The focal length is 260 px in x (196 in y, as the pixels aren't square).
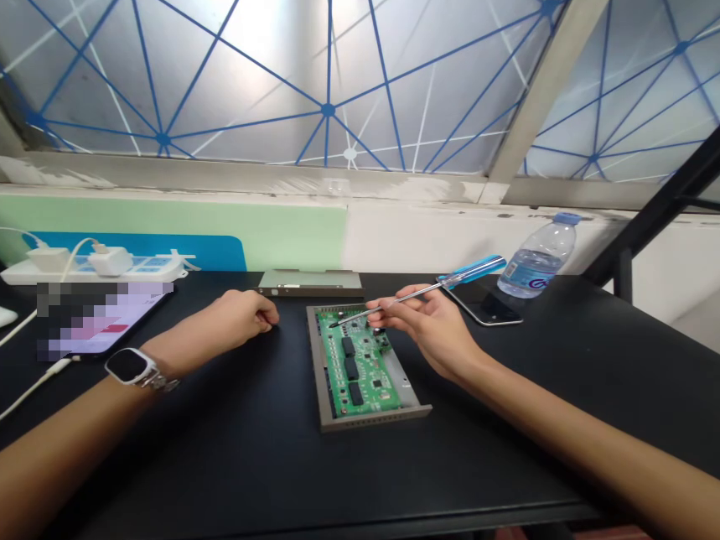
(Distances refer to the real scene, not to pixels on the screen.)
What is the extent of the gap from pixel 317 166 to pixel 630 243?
2.077 ft

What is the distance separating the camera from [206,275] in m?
0.48

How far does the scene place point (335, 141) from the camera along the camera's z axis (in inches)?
16.75

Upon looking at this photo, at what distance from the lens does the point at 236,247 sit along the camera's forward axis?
0.47 meters

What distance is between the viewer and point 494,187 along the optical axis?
0.52 m

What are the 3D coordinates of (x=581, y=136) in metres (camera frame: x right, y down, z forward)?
(0.437, -0.352, 0.528)

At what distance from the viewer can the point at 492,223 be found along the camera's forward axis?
0.51 metres

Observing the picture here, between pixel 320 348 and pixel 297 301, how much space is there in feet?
0.43

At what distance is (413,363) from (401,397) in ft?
0.18

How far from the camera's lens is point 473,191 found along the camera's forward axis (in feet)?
1.72

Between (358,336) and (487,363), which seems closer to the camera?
(487,363)

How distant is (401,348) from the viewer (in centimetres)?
35.0

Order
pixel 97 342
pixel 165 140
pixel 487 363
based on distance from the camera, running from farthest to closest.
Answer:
pixel 165 140 → pixel 97 342 → pixel 487 363

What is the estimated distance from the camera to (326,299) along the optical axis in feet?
1.39

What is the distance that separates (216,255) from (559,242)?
578 mm

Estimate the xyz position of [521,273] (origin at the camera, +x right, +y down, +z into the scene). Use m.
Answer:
(0.273, 0.005, 0.471)

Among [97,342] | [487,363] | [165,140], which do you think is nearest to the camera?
[487,363]

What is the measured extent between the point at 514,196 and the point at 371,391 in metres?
0.62

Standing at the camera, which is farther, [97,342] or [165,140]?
[165,140]

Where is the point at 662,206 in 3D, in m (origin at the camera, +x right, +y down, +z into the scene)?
(0.523, -0.149, 0.486)

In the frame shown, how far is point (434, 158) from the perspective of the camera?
1.553ft

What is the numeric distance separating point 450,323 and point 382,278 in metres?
0.27
